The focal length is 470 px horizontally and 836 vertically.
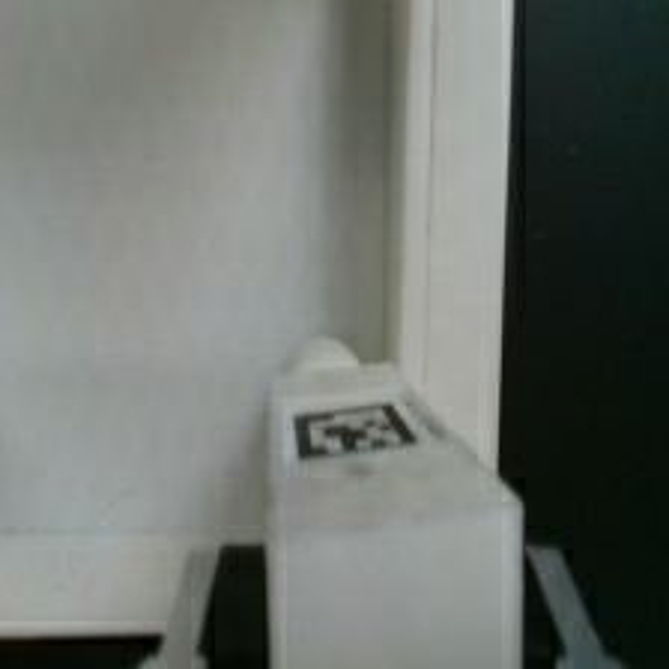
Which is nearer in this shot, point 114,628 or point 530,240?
point 114,628

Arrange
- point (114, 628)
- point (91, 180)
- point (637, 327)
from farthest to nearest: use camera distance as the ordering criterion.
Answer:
point (637, 327) → point (91, 180) → point (114, 628)

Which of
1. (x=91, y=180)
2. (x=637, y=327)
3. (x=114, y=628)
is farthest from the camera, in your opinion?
(x=637, y=327)

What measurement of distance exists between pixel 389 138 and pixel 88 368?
100 millimetres

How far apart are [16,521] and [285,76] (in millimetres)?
112

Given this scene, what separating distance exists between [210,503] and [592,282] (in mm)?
133

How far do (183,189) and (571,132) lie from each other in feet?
0.412

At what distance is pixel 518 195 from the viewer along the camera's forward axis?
15.6 cm

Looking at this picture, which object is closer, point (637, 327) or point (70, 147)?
point (70, 147)

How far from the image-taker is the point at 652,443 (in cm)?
16.5

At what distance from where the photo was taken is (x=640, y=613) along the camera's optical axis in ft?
0.550

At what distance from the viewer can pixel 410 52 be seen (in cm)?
12.3

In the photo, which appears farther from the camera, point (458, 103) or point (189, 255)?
point (189, 255)

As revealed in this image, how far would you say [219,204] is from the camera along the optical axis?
14.5cm

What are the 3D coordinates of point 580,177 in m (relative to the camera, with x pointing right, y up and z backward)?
(0.080, 0.028, -0.158)

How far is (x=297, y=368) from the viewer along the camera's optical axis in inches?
5.54

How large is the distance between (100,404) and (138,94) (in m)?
0.054

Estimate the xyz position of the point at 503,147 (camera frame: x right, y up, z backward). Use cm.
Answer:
(4.4, 2.7, -12.6)

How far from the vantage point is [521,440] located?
0.526ft

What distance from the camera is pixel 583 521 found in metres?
0.164

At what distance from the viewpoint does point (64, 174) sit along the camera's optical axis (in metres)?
0.140

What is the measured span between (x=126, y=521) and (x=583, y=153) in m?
0.162

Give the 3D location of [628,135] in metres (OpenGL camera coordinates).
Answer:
(0.097, 0.036, -0.159)
